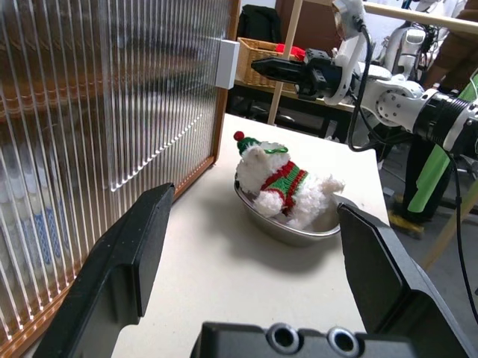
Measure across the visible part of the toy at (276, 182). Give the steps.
True size: about 12.6 cm
Opposite edges: (241, 160), (323, 211)
Size in the image = sqrt((323 - 241)^2 + (211 - 160)^2) = 97 px
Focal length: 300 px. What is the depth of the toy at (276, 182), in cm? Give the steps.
Distance = focal length * true size / size in the image = 300 * 12.6 / 97 = 39.0 cm
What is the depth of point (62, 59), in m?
0.164
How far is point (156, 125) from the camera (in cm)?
28.3
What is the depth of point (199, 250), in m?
0.338
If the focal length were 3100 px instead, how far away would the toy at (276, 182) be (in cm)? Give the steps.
Distance = focal length * true size / size in the image = 3100 * 12.6 / 97 = 402.7 cm
